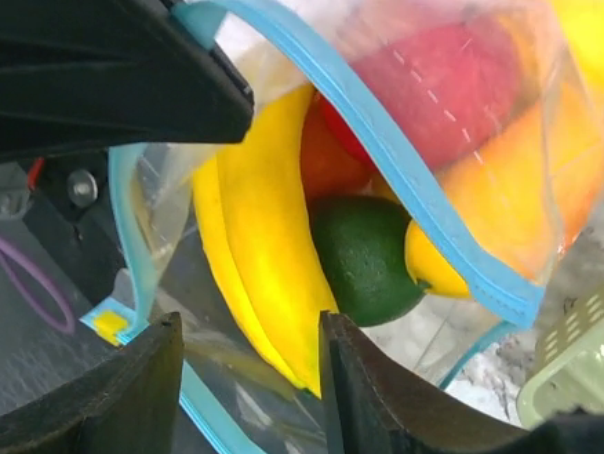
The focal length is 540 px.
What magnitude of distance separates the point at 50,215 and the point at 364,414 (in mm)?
446

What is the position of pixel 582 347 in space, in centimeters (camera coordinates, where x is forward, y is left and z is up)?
(24.9, -12.8, -5.5)

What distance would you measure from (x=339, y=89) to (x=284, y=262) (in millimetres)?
103

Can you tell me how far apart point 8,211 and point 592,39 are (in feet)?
1.524

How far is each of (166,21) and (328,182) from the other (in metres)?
0.143

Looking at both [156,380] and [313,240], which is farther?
[313,240]

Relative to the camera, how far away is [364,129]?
0.113 meters

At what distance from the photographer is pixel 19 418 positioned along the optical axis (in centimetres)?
7.4

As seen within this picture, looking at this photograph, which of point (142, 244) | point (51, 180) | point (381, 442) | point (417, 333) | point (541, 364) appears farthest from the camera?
point (51, 180)

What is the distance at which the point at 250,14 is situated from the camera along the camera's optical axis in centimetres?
11.8

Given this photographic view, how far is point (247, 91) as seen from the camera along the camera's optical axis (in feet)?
0.477

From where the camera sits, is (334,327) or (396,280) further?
(396,280)

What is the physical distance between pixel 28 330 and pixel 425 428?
1.678ft

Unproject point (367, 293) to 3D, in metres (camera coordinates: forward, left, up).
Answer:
(0.227, -0.027, -0.028)

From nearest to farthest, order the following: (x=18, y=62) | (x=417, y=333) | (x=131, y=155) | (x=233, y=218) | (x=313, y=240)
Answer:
(x=18, y=62) → (x=131, y=155) → (x=233, y=218) → (x=313, y=240) → (x=417, y=333)

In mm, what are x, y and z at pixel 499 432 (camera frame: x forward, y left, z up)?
(67, -25, -26)

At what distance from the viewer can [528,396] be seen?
0.260 metres

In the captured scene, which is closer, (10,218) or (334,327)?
(334,327)

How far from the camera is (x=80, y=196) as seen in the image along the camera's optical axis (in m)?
0.441

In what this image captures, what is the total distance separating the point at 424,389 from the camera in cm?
8.8

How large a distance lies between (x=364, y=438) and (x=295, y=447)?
1.125ft

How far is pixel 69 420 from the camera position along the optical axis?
73 mm

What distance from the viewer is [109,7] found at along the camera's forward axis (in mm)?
109
